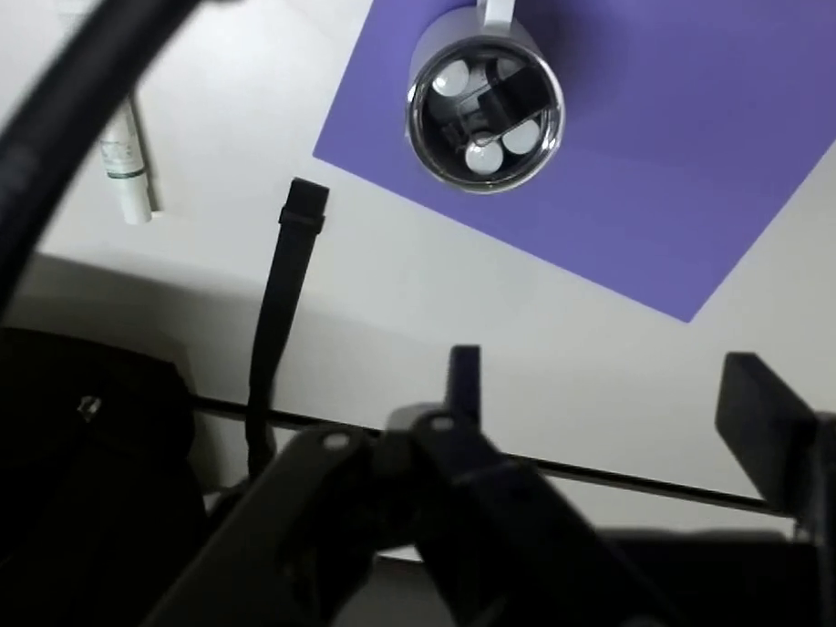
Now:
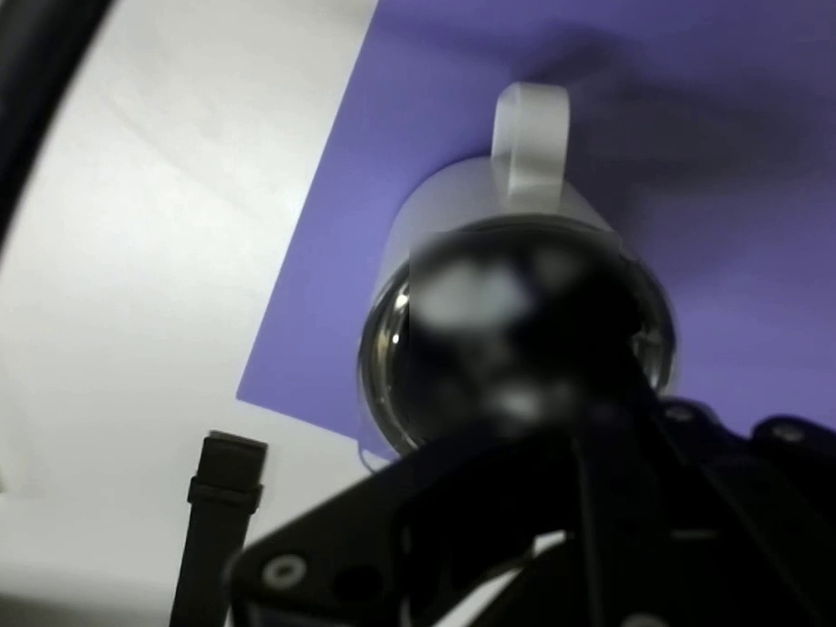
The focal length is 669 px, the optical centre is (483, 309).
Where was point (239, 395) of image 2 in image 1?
[314, 154]
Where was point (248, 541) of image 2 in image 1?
[312, 255]
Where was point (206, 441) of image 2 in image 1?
[292, 183]
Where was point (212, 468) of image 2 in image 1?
[295, 201]
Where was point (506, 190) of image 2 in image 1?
[483, 23]
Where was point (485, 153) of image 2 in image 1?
[473, 4]
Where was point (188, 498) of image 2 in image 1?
[279, 220]
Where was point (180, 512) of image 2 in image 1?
[272, 232]
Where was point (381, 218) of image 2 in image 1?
[408, 41]
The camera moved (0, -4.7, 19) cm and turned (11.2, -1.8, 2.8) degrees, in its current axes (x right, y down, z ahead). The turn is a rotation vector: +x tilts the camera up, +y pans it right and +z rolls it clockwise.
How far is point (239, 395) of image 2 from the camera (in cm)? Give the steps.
In image 1: (314, 154)
Lens distortion: small
With the camera's turn undone = (314, 154) rotated by (-11.2, 1.8, -2.8) degrees = (336, 296)
Parallax in y = 296 - 395 = -99 px
Pixels from centre = 296 - 309 = -13 px
Depth = (focal length * move down - pixels from centre * move ahead) / parallax = (669 * (-4.7) - (-13) * 19) / (-99) = (-3144.3 - (-247)) / (-99) = -2897.3 / (-99) = 29.3 cm
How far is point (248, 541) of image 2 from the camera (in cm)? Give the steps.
In image 1: (312, 255)
Lens distortion: small
With the camera's turn undone = (312, 255) rotated by (-11.2, 1.8, -2.8) degrees = (334, 394)
Parallax in y = 394 - 541 = -147 px
Pixels from centre = 394 - 309 = 85 px
Depth = (focal length * move down - pixels from centre * move ahead) / parallax = (669 * (-4.7) - 85 * 19) / (-147) = (-3144.3 - 1615) / (-147) = -4759.3 / (-147) = 32.4 cm
